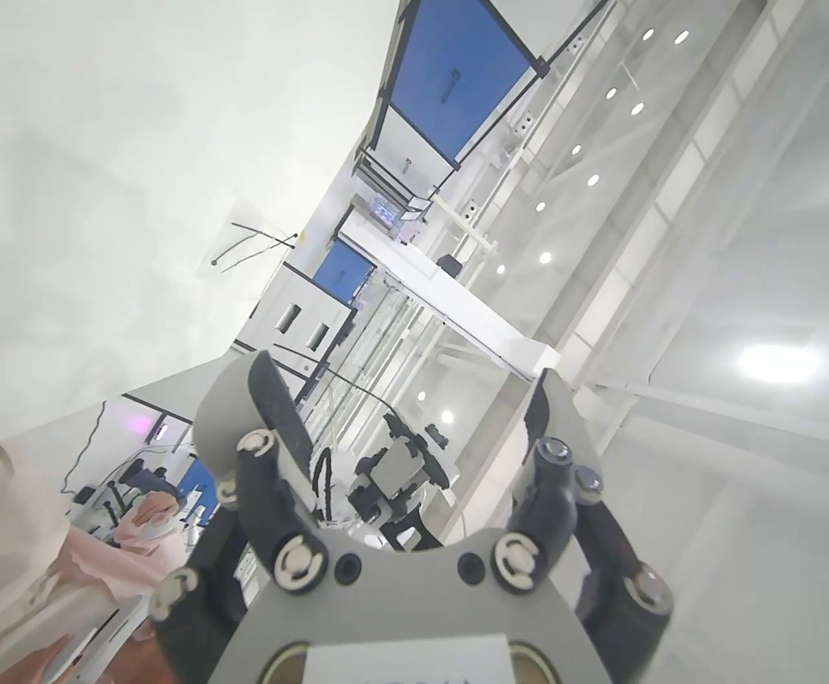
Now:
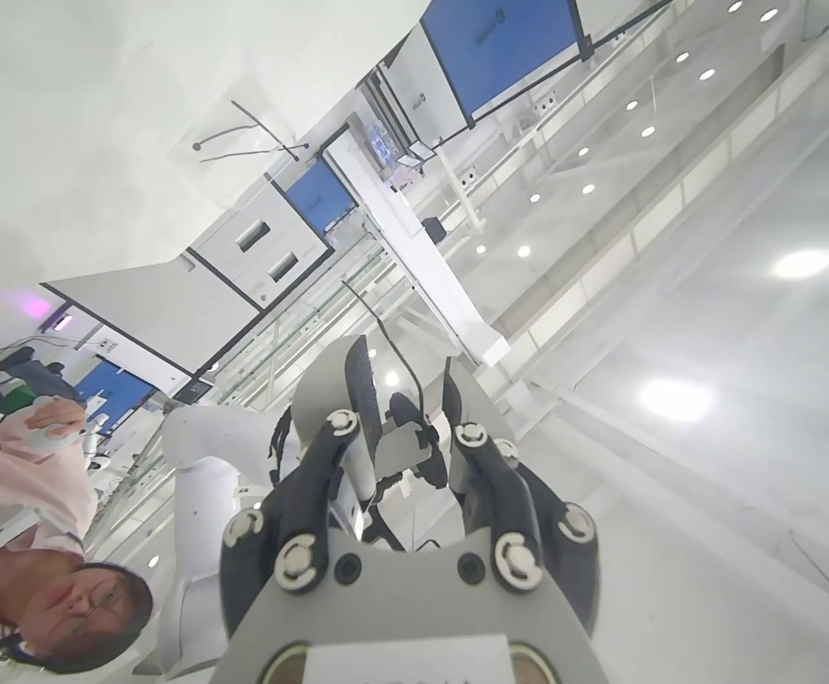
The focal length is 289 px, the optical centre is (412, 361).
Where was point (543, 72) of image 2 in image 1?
[508, 100]
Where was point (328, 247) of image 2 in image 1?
[351, 309]
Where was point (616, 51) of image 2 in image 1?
[579, 55]
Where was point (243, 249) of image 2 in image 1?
[283, 331]
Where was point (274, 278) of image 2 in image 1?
[312, 349]
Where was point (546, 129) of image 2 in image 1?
[532, 144]
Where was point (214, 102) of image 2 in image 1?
[219, 228]
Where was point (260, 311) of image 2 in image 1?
[306, 380]
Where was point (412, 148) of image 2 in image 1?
[410, 204]
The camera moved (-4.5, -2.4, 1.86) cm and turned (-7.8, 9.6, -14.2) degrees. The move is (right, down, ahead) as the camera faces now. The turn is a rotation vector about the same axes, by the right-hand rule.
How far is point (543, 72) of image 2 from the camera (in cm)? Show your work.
In image 1: (508, 100)
Lens distortion: small
With the camera's turn undone = (508, 100) rotated by (7.8, -9.6, 14.2) degrees = (536, 69)
Disparity in x = 536 - 543 = -7 px, too small to triangulate
Depth ≈ 198.5 cm
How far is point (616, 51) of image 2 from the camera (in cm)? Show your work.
In image 1: (579, 55)
Lens distortion: too large to triangulate
Depth ≈ 505.2 cm
